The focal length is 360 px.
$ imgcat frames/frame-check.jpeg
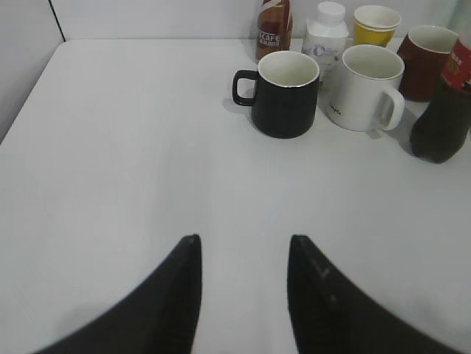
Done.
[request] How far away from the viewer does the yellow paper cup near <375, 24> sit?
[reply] ~588 mm
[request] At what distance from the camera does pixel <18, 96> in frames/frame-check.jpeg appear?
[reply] ~568 mm
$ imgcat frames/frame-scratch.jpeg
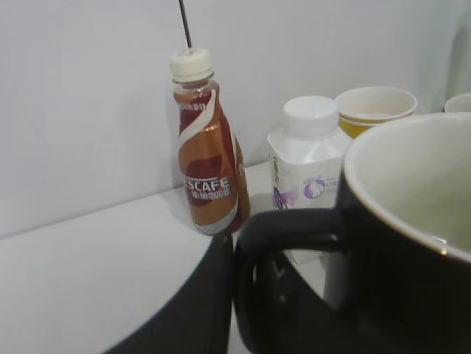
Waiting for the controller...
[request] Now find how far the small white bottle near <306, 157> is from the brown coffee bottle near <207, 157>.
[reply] ~83 mm
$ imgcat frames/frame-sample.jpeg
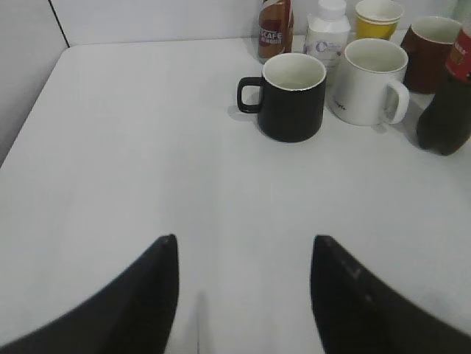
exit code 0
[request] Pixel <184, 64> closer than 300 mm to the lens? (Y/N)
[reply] N
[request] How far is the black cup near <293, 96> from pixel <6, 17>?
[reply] ~427 mm
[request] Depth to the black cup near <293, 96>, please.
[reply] ~439 mm
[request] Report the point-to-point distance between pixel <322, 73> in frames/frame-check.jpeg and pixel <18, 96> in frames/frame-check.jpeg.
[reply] ~471 mm
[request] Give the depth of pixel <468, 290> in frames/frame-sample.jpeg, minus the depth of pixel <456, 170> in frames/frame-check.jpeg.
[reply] -116 mm
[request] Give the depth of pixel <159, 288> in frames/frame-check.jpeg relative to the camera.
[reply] ~84 mm
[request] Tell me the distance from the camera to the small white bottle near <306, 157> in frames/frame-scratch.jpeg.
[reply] ~253 mm
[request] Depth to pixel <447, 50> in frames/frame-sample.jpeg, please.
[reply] ~483 mm
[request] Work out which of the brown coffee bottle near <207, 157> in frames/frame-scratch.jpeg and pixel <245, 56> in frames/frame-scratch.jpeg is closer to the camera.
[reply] the brown coffee bottle near <207, 157> in frames/frame-scratch.jpeg
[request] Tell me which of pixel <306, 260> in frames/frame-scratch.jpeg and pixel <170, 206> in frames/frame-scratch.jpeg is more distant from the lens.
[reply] pixel <170, 206> in frames/frame-scratch.jpeg
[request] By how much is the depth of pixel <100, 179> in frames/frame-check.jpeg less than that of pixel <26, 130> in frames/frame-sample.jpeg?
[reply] 72 mm
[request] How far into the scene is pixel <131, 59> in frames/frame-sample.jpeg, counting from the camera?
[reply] ~637 mm
